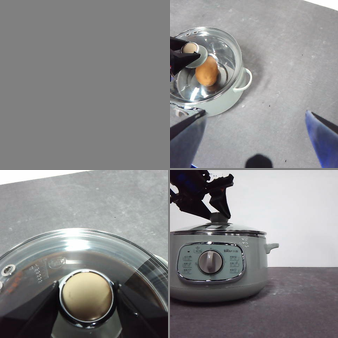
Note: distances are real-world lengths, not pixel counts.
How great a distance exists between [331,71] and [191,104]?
47.5 cm

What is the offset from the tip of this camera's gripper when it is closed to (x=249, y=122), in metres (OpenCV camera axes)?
(-0.017, 0.097, 0.363)

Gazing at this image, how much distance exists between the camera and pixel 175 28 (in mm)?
674

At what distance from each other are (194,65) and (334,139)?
0.370 metres

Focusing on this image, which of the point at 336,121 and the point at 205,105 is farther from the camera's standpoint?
the point at 336,121

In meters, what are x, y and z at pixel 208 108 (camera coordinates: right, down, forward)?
(-0.121, 0.066, 0.425)

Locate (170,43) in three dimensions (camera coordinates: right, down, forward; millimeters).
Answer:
(-200, -98, 384)

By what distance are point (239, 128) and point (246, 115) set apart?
4.3 cm

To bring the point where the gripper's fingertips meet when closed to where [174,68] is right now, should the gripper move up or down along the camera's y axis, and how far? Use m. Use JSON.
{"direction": "up", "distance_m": 0.060}

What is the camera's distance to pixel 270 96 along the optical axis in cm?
53.2

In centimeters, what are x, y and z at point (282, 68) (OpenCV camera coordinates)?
(10.4, -5.6, 57.7)

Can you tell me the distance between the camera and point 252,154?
457mm

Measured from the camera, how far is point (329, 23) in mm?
662

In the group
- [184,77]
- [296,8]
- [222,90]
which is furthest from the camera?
[296,8]

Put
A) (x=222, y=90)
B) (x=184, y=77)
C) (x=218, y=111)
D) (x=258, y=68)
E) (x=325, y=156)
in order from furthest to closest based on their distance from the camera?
1. (x=258, y=68)
2. (x=184, y=77)
3. (x=218, y=111)
4. (x=222, y=90)
5. (x=325, y=156)

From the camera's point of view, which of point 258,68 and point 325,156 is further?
point 258,68

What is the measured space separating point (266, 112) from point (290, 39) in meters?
0.314

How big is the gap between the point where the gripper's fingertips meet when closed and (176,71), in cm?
29.4

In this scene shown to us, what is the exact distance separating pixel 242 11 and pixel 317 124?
0.707m

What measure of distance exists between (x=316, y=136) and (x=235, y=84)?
12.75 inches

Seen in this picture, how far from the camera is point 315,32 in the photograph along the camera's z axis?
2.108 ft

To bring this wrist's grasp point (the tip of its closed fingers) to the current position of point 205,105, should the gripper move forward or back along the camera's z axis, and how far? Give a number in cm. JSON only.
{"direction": "forward", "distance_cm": 27.2}

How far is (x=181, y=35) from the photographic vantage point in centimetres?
45.8

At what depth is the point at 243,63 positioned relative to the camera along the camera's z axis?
0.591 m

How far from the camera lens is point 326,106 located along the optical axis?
510 millimetres

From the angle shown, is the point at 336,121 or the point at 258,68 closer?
the point at 336,121

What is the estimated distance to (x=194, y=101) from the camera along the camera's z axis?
0.392 meters
